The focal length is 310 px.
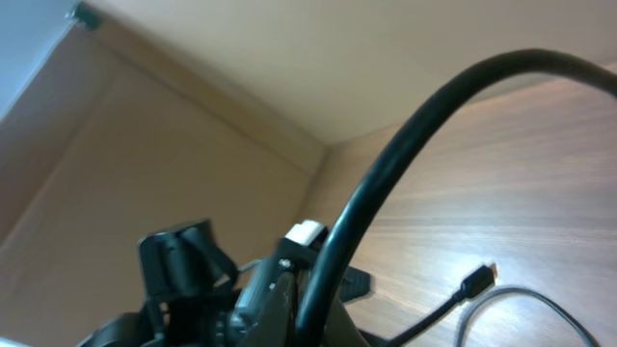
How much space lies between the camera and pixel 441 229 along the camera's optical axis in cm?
48.6

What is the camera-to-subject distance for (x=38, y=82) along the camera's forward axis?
70.6 centimetres

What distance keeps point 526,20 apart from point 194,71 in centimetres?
75.0

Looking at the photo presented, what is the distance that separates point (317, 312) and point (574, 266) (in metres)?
0.387

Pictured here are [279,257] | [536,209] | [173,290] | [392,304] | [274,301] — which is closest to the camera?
[274,301]

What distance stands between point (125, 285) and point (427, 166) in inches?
29.28

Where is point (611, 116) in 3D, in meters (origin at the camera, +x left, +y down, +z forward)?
(-0.360, -0.067, 0.365)

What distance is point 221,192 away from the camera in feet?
2.819

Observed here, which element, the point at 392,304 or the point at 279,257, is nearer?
the point at 279,257

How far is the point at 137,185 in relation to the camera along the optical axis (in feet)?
2.548

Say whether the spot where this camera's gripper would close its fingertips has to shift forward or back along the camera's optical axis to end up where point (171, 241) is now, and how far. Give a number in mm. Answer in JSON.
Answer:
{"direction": "forward", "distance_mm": 183}

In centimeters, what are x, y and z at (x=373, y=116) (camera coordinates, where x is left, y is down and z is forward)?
(-16.3, -13.5, 74.6)

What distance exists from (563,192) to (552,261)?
8.6 centimetres

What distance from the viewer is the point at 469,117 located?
0.553 meters

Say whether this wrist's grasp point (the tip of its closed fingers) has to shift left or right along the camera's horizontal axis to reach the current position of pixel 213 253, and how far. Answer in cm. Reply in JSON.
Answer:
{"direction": "left", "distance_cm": 8.3}

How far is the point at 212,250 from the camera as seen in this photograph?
28.4cm

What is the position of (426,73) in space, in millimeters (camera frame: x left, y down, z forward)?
(-216, -177, 555)

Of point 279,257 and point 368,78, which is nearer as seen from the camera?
point 279,257

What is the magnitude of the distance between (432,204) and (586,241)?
0.716 feet

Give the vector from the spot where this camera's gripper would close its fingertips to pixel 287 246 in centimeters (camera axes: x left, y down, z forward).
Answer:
(1.3, 2.0, 14.1)

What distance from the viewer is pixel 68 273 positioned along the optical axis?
2.327 ft

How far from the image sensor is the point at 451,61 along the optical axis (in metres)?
0.508

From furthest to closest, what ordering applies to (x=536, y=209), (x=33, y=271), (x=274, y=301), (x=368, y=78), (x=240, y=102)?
(x=240, y=102) > (x=33, y=271) > (x=368, y=78) > (x=536, y=209) > (x=274, y=301)

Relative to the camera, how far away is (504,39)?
17.13 inches

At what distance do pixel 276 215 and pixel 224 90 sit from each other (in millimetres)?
388

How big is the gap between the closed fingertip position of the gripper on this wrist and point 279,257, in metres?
0.139
